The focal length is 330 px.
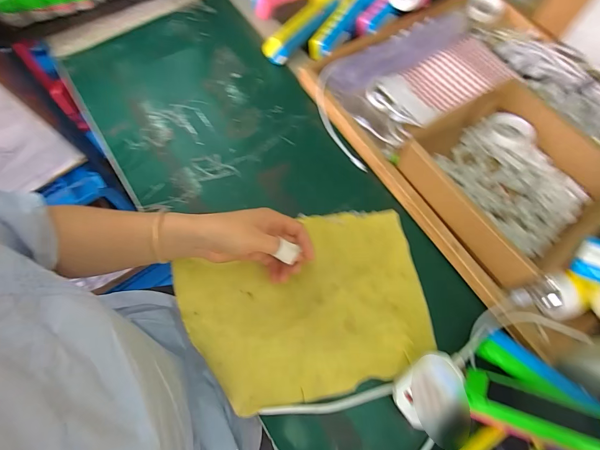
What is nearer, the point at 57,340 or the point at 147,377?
the point at 57,340

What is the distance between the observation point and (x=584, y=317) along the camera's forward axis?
0.369m

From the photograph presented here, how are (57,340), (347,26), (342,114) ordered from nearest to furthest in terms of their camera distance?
(57,340) < (342,114) < (347,26)

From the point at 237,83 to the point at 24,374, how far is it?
17.69 inches

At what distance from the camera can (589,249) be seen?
32.5cm

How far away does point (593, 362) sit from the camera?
1.015 ft

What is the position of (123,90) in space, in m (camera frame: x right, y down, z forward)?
(-0.273, -0.208, 0.516)

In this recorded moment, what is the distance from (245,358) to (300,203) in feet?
0.673

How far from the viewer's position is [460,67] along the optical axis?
50.2 centimetres

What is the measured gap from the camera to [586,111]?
489mm

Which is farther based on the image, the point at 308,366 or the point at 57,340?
the point at 308,366

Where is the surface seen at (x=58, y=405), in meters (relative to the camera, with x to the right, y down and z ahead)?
(-0.146, 0.109, 0.198)

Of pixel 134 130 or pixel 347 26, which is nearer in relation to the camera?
pixel 134 130

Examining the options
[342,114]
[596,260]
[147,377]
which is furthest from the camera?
[342,114]

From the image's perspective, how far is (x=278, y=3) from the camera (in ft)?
1.806

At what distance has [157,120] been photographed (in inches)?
19.19

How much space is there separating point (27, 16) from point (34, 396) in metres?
0.593

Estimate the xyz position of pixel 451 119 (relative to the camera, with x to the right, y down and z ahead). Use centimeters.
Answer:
(19.7, -13.7, 42.3)

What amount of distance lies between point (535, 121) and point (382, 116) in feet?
0.682

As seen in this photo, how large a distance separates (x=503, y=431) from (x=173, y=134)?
53.3 centimetres

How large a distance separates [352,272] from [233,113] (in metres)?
0.291

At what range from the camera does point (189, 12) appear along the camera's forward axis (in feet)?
1.858

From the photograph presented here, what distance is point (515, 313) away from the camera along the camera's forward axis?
364mm
